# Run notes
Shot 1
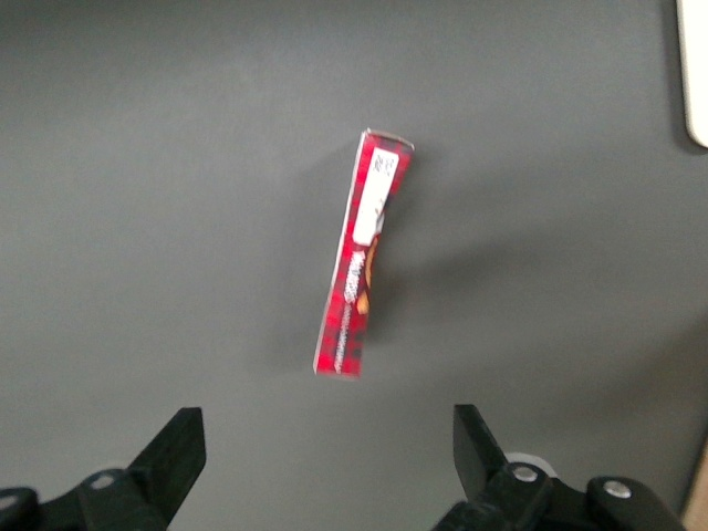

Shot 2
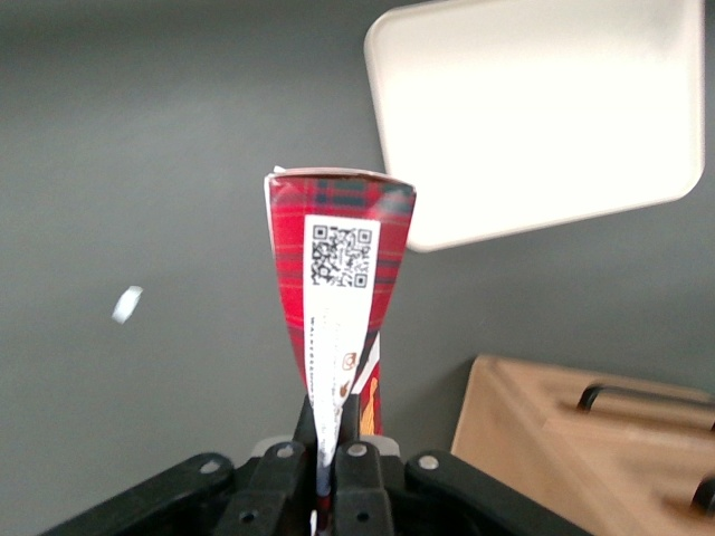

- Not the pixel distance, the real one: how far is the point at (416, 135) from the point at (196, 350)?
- 0.373 meters
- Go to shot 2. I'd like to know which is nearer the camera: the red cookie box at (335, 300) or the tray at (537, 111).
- the red cookie box
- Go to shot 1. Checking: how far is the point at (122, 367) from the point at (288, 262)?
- 0.233 meters
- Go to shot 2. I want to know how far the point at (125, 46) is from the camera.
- 0.462 meters
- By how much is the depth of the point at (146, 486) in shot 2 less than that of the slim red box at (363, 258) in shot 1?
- 0.245 meters
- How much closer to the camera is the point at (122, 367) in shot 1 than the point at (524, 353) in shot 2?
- 0.083 meters
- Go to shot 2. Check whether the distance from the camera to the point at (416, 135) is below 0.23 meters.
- no
